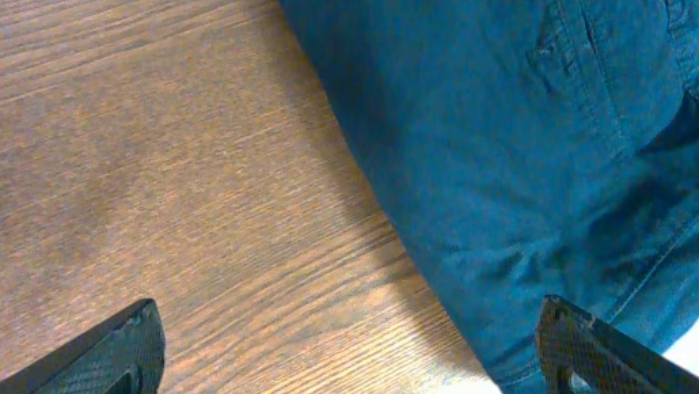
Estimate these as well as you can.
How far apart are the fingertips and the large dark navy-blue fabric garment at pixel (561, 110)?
Around 187 mm to the large dark navy-blue fabric garment.

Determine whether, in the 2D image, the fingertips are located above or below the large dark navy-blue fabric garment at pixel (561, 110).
In the 2D image, the fingertips are below the large dark navy-blue fabric garment at pixel (561, 110).

